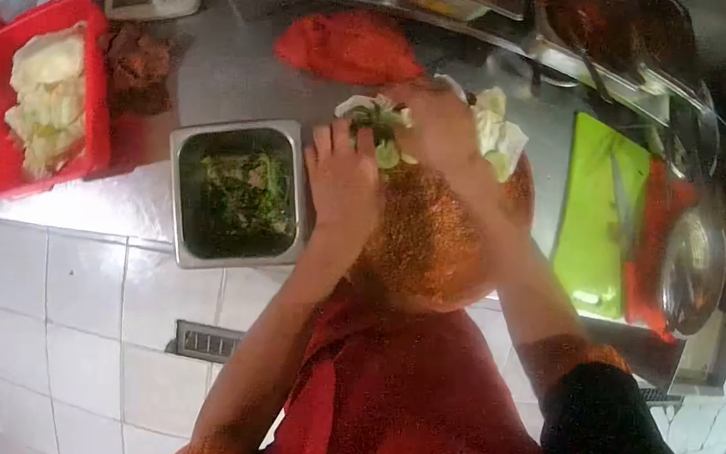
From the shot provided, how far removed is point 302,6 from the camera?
1.614ft

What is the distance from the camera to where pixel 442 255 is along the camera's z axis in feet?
1.838

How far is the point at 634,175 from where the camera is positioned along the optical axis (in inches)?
24.47

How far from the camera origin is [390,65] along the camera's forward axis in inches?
21.08

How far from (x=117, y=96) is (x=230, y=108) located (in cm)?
17.7

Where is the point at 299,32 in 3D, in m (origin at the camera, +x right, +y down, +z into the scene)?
(-0.079, -0.281, 0.511)

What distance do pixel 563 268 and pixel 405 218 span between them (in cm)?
30.8

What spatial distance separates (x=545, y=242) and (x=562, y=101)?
0.786ft

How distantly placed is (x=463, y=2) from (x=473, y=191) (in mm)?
223

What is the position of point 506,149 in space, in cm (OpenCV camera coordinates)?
(21.1, -11.6, 54.3)

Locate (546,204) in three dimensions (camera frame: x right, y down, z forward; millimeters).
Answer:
(308, -44, 608)

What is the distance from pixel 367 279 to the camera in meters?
0.538

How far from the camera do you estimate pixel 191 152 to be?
0.506 metres

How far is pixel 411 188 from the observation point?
55.8cm

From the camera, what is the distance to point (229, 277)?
140.3cm

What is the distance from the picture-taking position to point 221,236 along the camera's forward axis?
0.519 m
